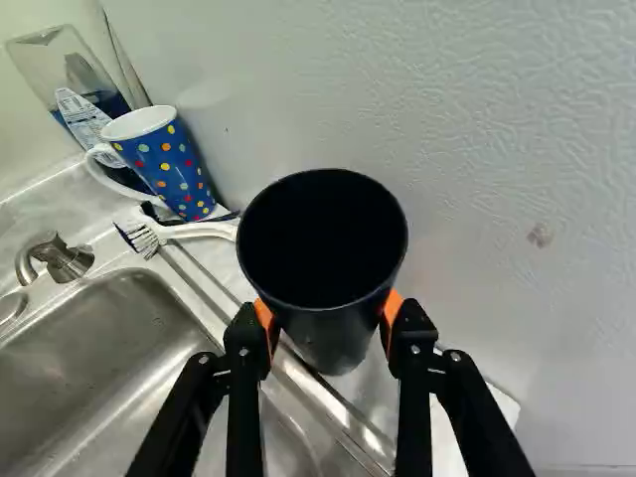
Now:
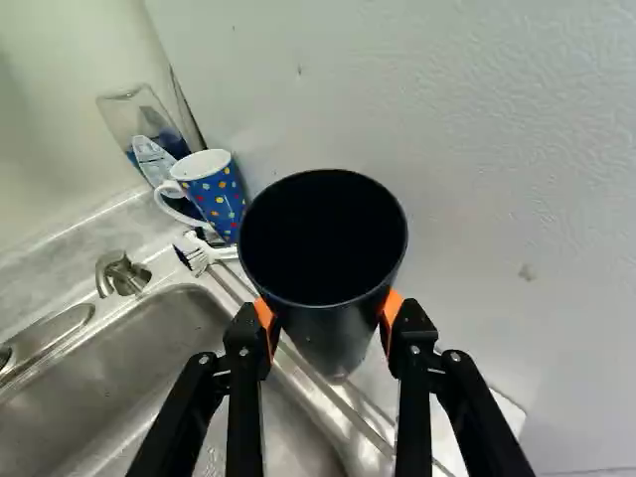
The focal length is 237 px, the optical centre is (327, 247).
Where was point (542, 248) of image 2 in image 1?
[562, 197]
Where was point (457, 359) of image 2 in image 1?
on the gripper
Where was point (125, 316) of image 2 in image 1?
[64, 306]
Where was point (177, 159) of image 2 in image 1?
[112, 118]
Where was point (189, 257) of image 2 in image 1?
[132, 237]
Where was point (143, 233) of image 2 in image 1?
[86, 211]
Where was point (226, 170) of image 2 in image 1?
[169, 129]
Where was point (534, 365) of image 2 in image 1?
[534, 353]
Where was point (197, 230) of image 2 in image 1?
[144, 205]
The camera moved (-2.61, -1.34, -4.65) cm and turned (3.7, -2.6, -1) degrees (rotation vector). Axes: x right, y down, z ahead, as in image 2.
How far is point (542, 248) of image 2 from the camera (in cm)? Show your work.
In image 1: (562, 197)
Lens distortion: small
Without the rotation = (562, 197) rotated by (-3.7, 2.6, 1) degrees = (582, 215)
Disparity in x = 582 - 542 = 40 px
Pixels from centre = 582 - 327 = 255 px
Depth = (focal length * move right - pixels from centre * move ahead) / disparity = (237 * (-2.61) - 255 * (-4.65)) / 40 = (-618.57 - (-1185.75)) / 40 = 567.18 / 40 = 14.2 cm
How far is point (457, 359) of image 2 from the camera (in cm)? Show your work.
In image 1: it moves with the camera, so can't triangulate
Estimated depth ~ 11.6 cm
